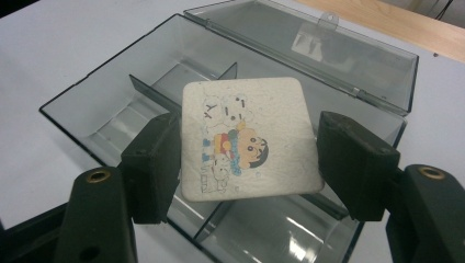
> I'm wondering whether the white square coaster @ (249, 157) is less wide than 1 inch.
No.
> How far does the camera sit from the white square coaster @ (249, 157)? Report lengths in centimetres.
8.9 centimetres.
